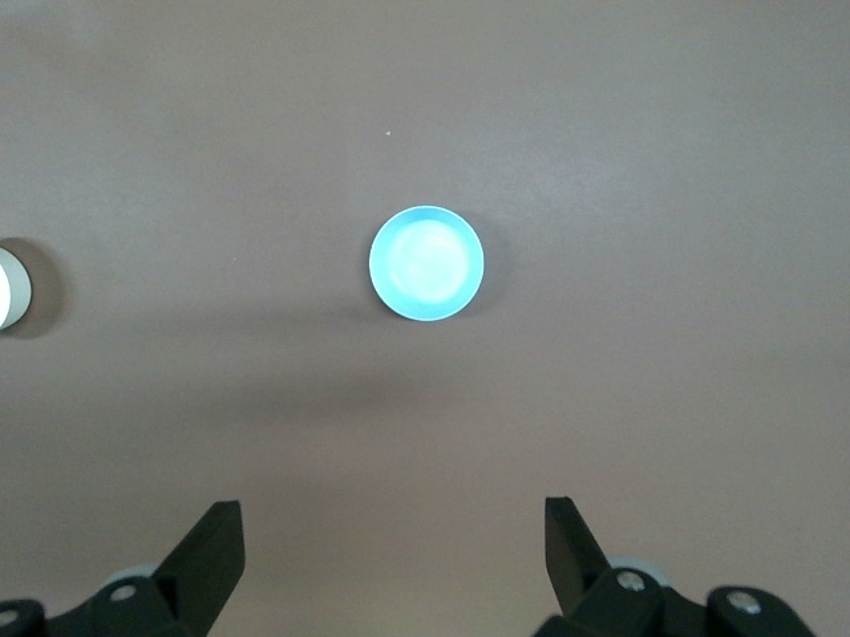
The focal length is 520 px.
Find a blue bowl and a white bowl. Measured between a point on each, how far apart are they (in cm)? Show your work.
Blue bowl: pixel (426, 263), depth ≈ 57.3 cm
White bowl: pixel (12, 285), depth ≈ 55.9 cm
Gap across the image ≈ 45.6 cm
Depth gap = 57.3 - 55.9 = 1.4 cm
Total distance = √(gap across the image² + depth gap²) = √(45.6² + 1.4²) = 45.6 cm
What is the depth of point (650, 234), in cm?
56.3
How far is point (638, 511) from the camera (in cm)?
61.6
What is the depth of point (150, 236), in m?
0.59
